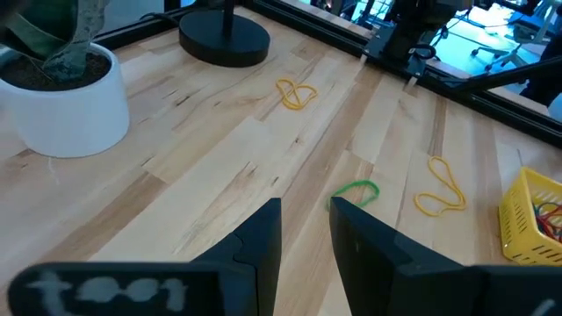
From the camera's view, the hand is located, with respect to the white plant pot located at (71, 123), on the right.
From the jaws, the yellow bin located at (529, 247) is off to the right as seen in the photo.
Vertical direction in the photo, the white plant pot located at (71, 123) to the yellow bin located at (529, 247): down.
